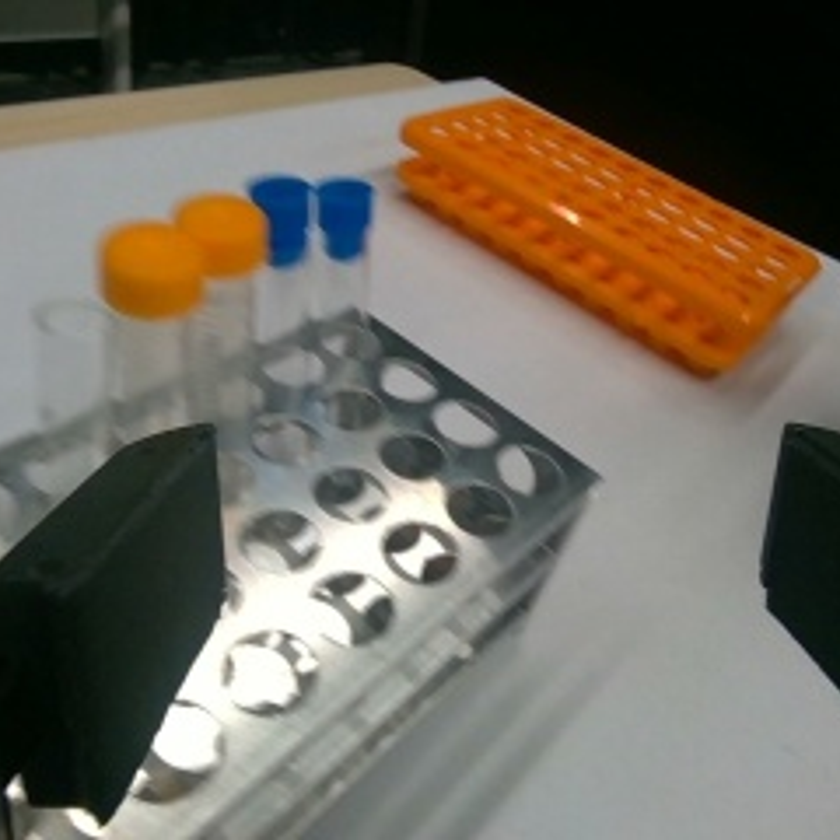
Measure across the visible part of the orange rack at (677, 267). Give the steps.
Physical size ≈ 23.5 cm
Edge pixels: (405, 129), (774, 321)
Apparent size = sqrt((774 - 405)^2 + (321 - 129)^2) = 416 px
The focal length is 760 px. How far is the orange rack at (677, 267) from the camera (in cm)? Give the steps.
Depth = focal length * physical size / apparent size = 760 * 23.5 / 416 = 42.9 cm
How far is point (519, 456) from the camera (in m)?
0.245
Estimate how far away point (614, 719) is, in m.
0.244
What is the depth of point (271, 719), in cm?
14.2
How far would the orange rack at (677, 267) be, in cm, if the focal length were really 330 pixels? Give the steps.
Depth = focal length * physical size / apparent size = 330 * 23.5 / 416 = 18.6 cm
